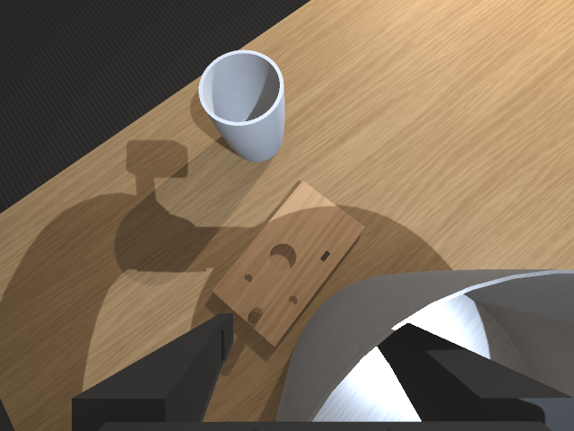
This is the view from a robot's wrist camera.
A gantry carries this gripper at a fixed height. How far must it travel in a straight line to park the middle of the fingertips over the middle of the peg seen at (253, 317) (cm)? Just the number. 4.5
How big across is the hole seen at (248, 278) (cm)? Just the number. 0.8
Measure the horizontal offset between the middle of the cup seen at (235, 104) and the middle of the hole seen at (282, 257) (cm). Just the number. 14.3
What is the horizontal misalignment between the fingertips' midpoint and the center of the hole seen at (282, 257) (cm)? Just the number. 4.8
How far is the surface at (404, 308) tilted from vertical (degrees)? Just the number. 1
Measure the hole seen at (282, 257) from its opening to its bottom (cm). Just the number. 0.8
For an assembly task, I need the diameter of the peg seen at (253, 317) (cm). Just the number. 1.0
